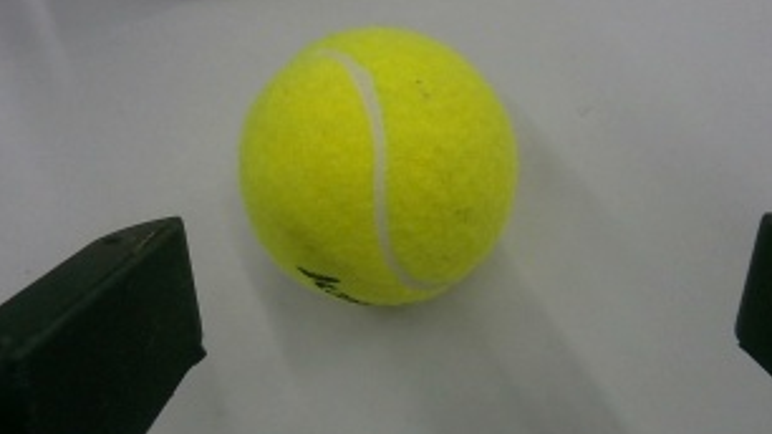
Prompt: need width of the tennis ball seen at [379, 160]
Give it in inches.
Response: 2.4 in

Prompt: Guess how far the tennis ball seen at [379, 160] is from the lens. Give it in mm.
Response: 107 mm

